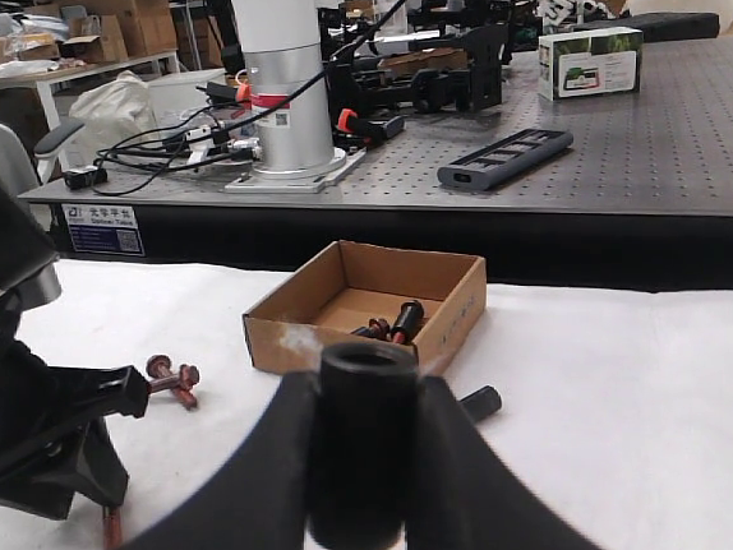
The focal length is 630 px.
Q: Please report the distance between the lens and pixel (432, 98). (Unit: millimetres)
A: 1027 millimetres, roughly.
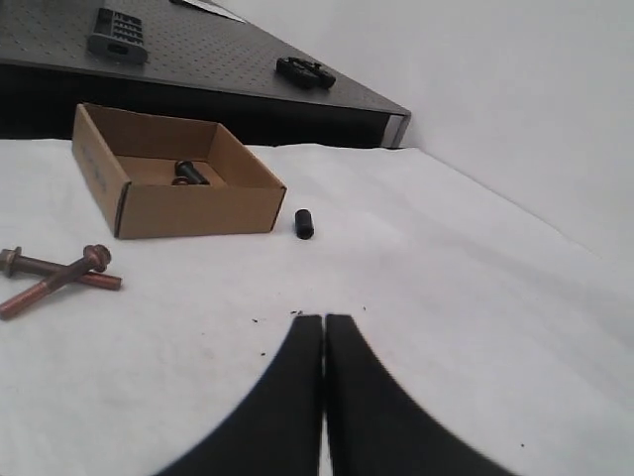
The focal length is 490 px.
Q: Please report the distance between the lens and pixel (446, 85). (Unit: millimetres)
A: 932 millimetres, roughly.
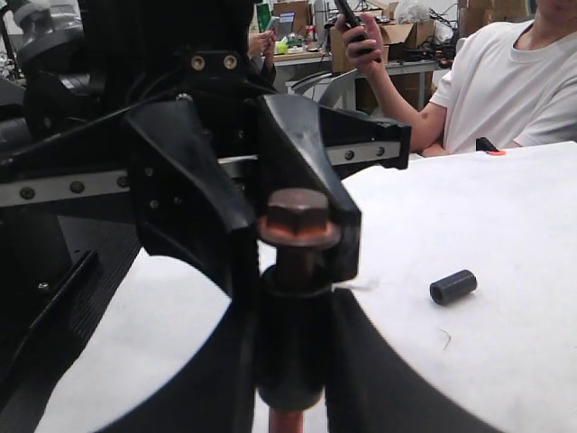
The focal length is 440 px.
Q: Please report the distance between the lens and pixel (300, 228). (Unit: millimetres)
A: 90 millimetres, roughly.
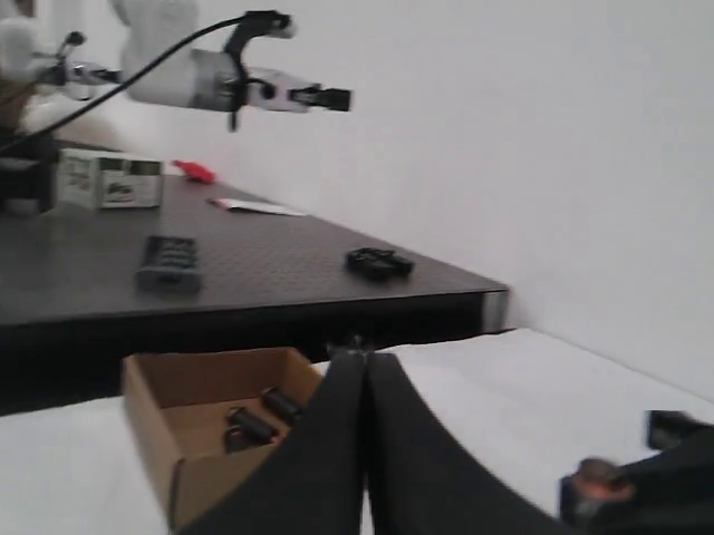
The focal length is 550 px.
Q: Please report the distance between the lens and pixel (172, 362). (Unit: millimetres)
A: 469 millimetres, roughly.
